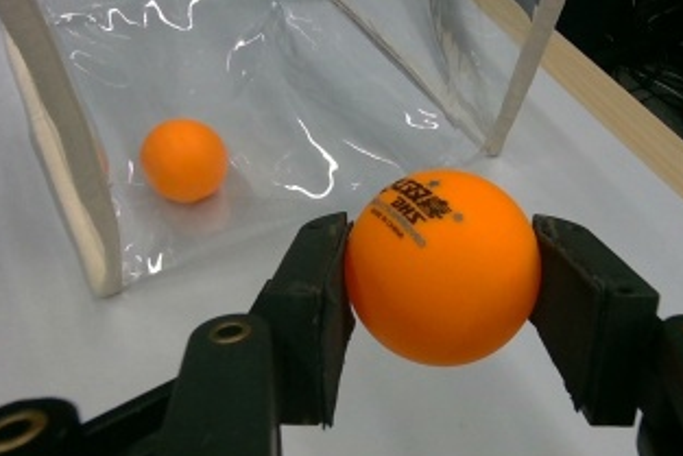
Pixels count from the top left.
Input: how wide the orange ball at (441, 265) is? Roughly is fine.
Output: Around 3 cm.
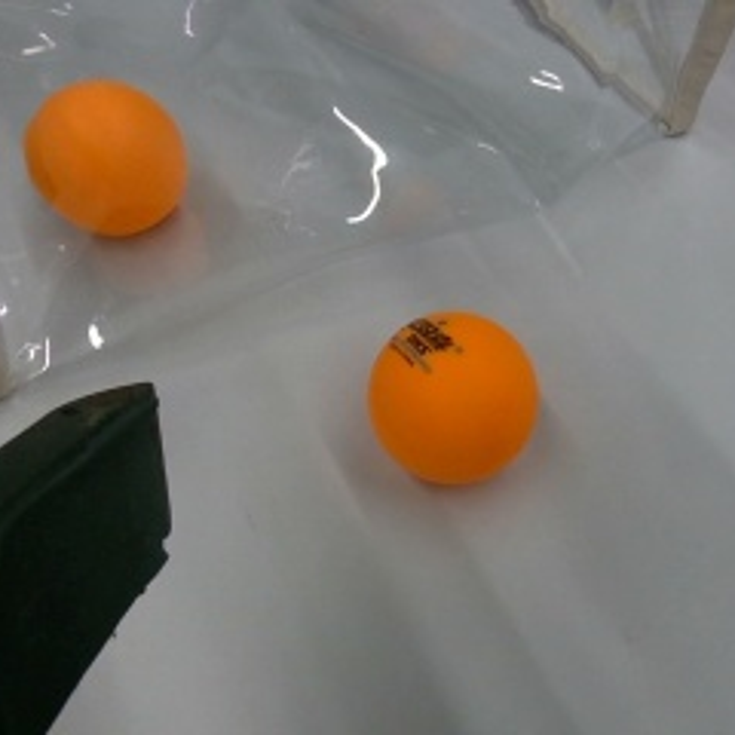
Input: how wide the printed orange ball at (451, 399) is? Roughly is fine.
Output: Around 4 cm.
